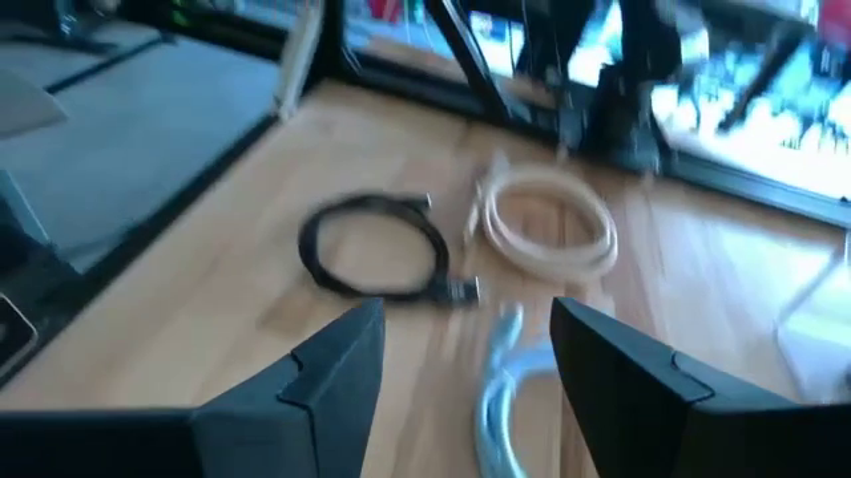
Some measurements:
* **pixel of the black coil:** (379, 252)
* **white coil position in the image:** (545, 218)
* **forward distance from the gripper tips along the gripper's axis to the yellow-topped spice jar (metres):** Yellow-topped spice jar not found.
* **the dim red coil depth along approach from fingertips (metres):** No dim red coil in view.
